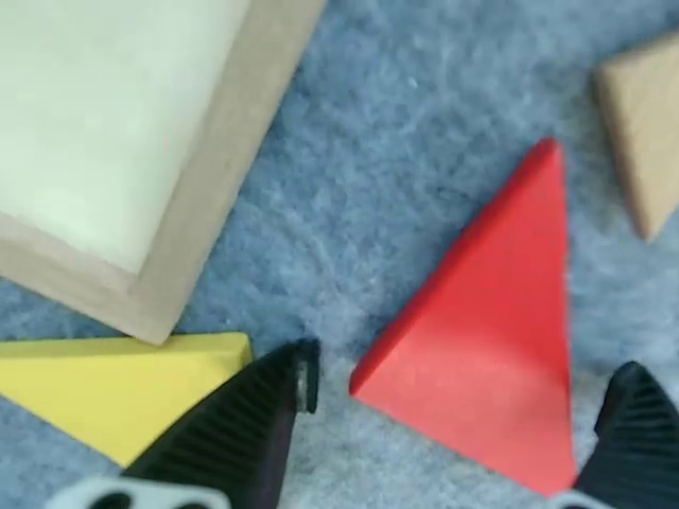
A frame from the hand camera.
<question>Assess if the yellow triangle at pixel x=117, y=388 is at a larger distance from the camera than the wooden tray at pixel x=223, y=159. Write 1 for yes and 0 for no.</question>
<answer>1</answer>
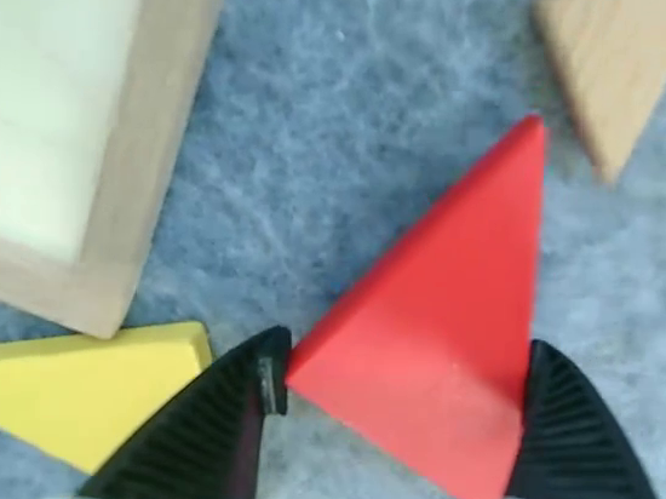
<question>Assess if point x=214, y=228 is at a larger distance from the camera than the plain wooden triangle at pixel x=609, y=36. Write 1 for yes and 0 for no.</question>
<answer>1</answer>
